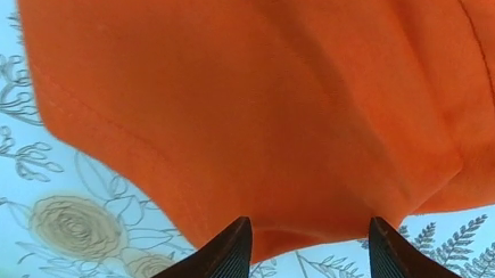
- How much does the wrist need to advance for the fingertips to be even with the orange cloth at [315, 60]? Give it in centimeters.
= 3.3
